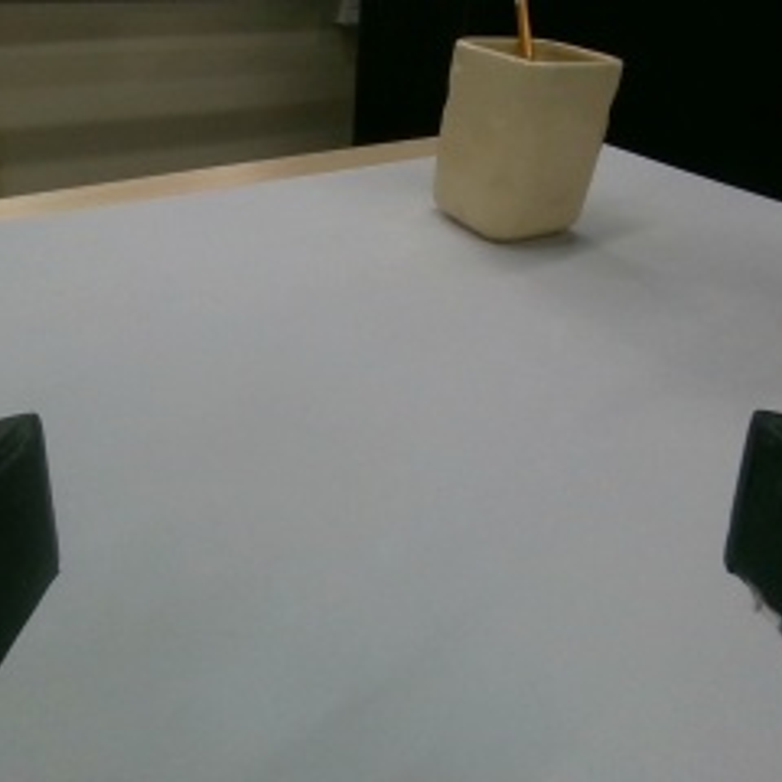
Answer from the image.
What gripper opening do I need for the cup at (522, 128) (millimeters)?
Just about 98mm.
